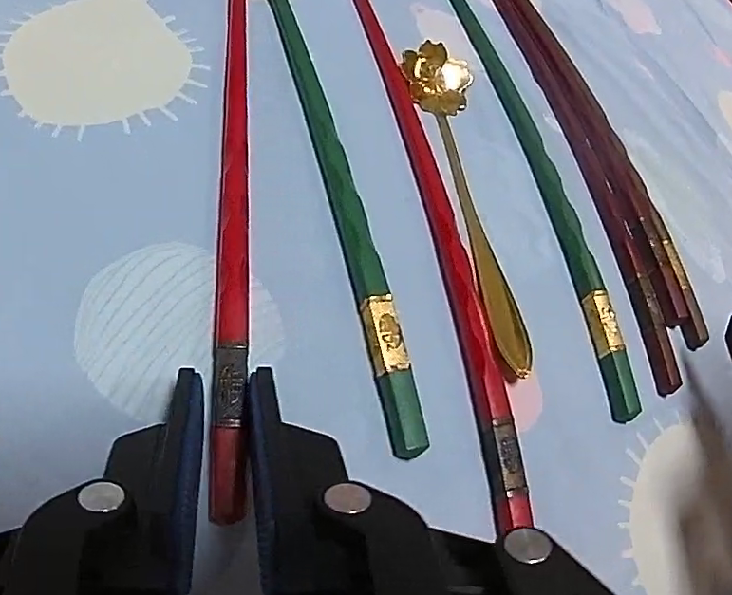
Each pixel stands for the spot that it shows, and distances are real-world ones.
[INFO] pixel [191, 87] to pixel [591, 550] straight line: 17.5cm
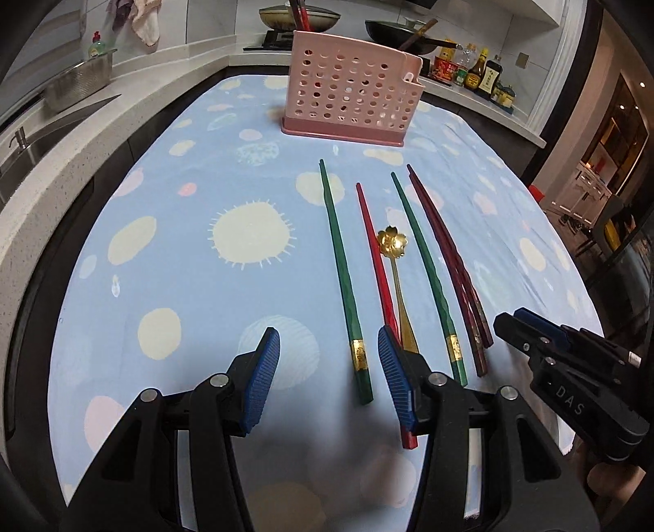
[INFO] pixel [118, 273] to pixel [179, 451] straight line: 13.5cm
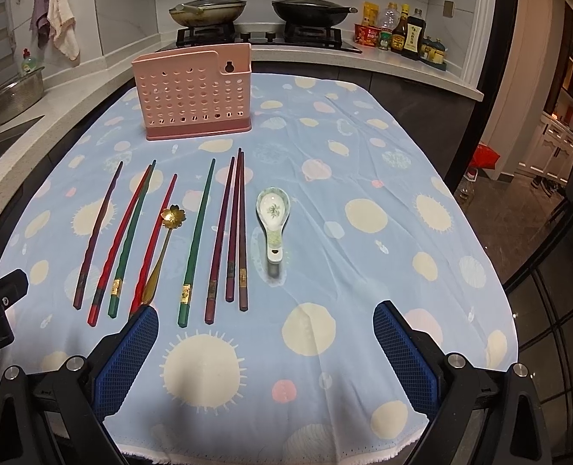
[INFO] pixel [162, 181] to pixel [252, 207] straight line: 13.2cm
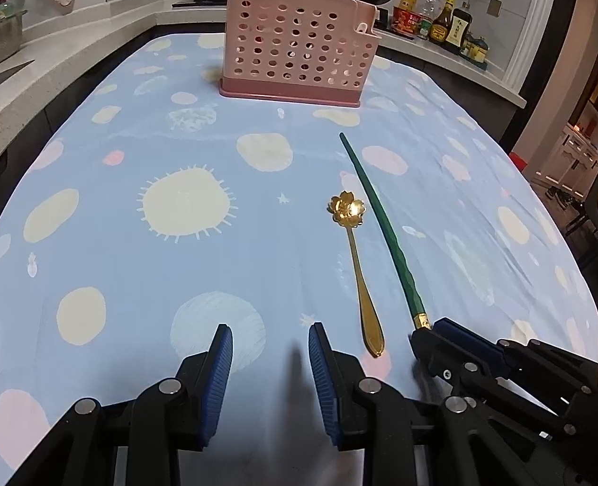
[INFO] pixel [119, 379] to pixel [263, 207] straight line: 14.1cm
